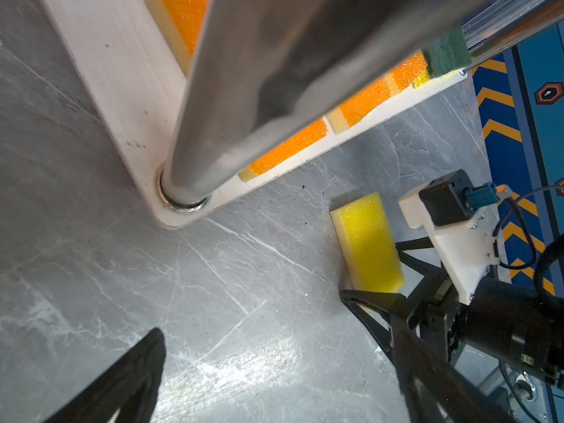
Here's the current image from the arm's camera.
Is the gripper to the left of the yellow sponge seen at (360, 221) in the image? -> Yes.
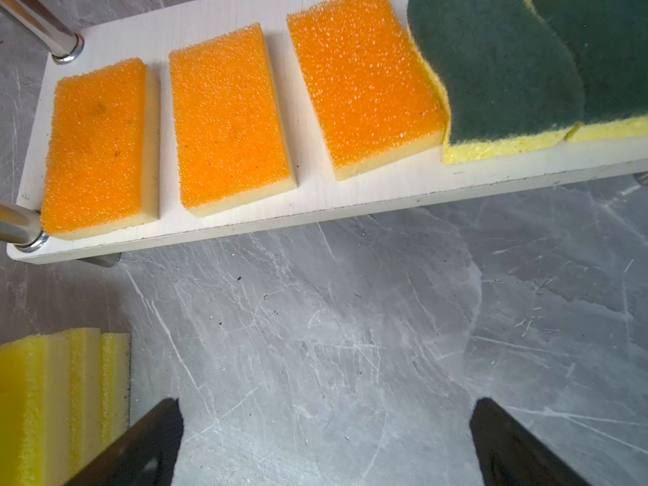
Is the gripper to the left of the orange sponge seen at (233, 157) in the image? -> No.
